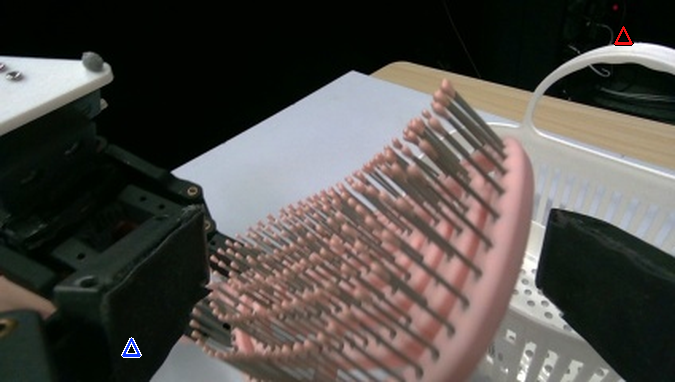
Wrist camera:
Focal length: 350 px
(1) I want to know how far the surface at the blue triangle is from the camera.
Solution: 6.0 cm
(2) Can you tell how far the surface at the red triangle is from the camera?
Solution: 132.6 cm
